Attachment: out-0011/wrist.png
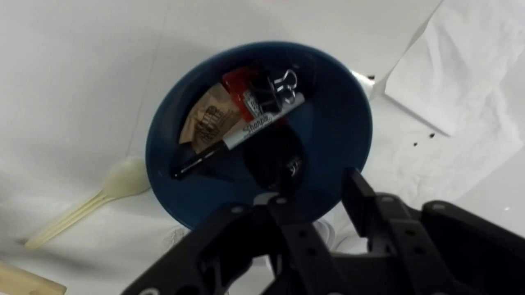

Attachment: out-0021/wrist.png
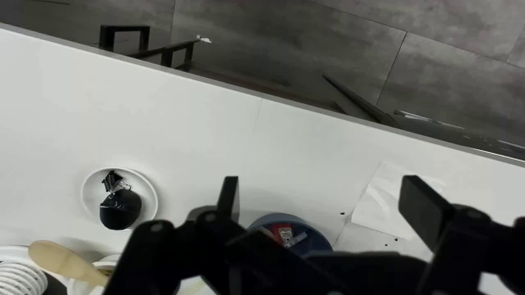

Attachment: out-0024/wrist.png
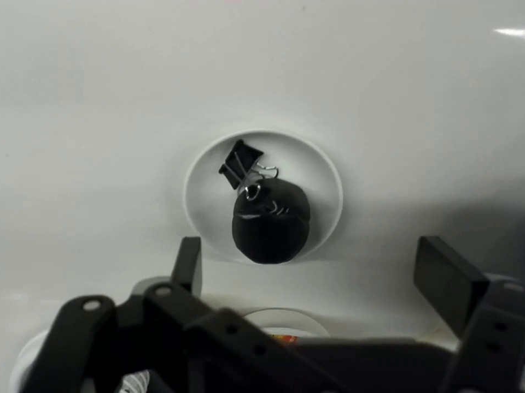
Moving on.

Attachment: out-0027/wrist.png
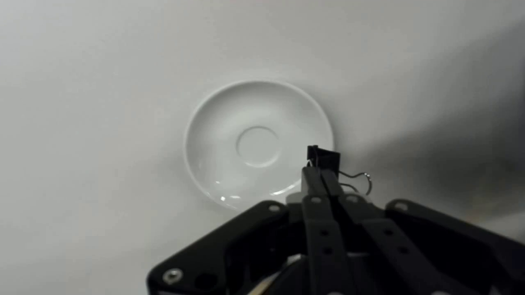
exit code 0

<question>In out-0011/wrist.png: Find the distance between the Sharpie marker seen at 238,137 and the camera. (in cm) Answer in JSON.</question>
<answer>{"answer_cm": 25.1}</answer>
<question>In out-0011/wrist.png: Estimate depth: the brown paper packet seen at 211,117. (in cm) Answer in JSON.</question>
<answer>{"answer_cm": 26.2}</answer>
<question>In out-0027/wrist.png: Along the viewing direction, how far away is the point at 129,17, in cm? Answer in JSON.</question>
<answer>{"answer_cm": 21.1}</answer>
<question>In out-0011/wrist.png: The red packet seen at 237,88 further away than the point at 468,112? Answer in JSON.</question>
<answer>{"answer": false}</answer>
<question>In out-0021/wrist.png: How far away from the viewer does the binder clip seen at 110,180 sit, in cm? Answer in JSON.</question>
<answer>{"answer_cm": 47.0}</answer>
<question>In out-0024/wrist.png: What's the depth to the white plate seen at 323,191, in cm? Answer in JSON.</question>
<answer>{"answer_cm": 30.1}</answer>
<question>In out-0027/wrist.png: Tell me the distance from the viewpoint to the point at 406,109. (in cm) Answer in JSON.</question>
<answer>{"answer_cm": 24.1}</answer>
